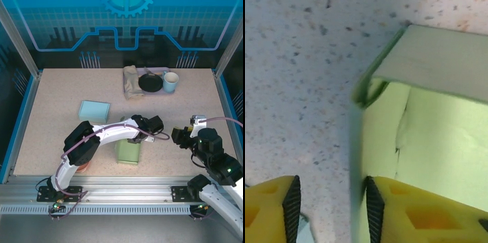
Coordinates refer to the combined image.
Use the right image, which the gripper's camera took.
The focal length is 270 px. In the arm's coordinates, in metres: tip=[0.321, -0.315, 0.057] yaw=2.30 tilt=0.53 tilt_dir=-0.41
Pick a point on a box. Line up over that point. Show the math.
Box: pixel (453, 125)
Spot straight below the gripper: (378, 112)
Gap right in the picture ≈ 0.031 m
Gap up in the picture ≈ 0.007 m, after correcting for the viewing angle (in raw pixels, the point is below the landing spot)
Picture right, in the arm's axes = (cos(yaw), sin(yaw)) = (cos(2.30), sin(2.30)) = (-0.666, 0.746)
Picture up, in the arm's axes = (-sin(yaw), cos(yaw)) = (-0.746, -0.666)
Move = gap right * picture right + gap up * picture up = 0.031 * (-0.666, 0.746) + 0.007 * (-0.746, -0.666) = (-0.026, 0.018) m
Target = tip + move = (0.321, -0.315) + (-0.026, 0.018) = (0.295, -0.297) m
Length of the move = sqrt((-0.026)^2 + 0.018^2) = 0.032 m
Lined up before moving (within 0.02 m)? 0.032 >= 0.02, so no
